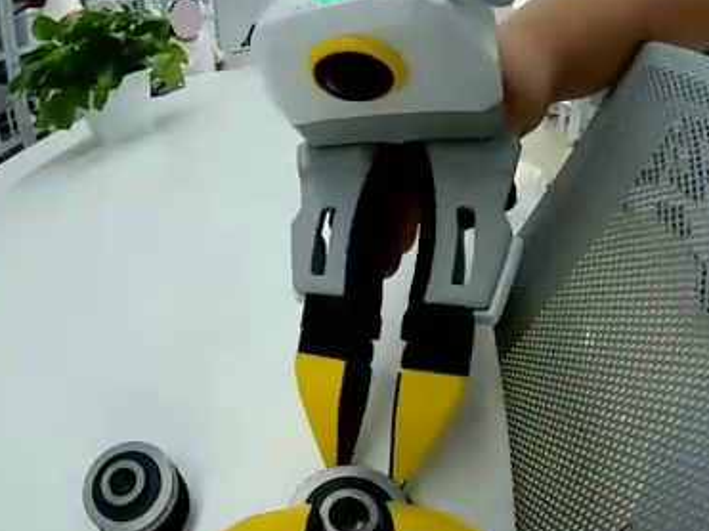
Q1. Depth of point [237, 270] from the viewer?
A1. 10.4 in

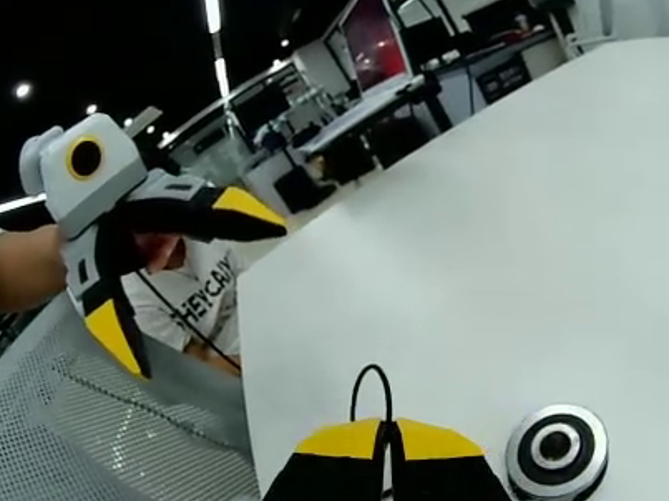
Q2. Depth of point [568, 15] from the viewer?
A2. 58.3 in

